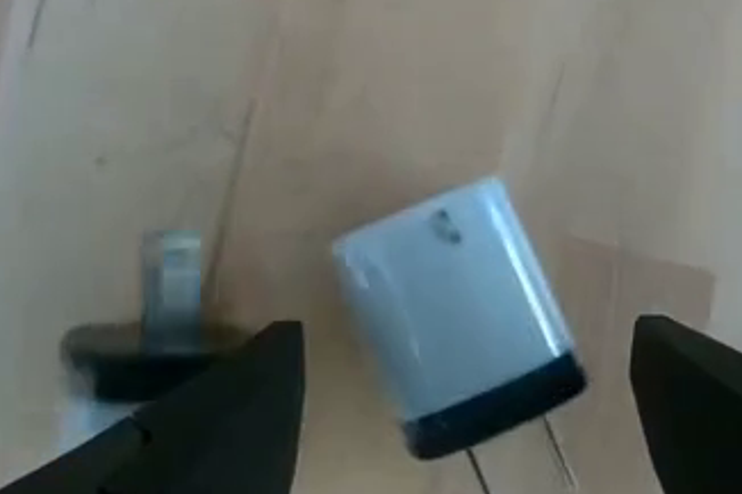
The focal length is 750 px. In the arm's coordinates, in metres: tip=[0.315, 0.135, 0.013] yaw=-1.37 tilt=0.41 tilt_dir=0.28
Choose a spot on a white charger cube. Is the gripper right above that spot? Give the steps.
White charger cube: at (454, 313)
Spot straight below the gripper: (487, 362)
Offset right in the image ≈ -0.005 m
Offset up in the image ≈ 0.007 m
Image right, in the arm's axes = (cos(yaw), sin(yaw)) = (cos(-1.37), sin(-1.37)) = (0.199, -0.980)
Image up, in the arm's axes = (-sin(yaw), cos(yaw)) = (0.980, 0.199)
Move = offset right × image right + offset up × image up = -0.005 × (0.199, -0.980) + 0.007 × (0.980, 0.199) = (0.006, 0.006) m
New position = tip + move = (0.315, 0.135) + (0.006, 0.006) = (0.321, 0.141) m
Distance to move = √(0.006² + 0.006²) = 0.008 m
Lined up (within 0.02 m)? 0.008 < 0.02, so yes
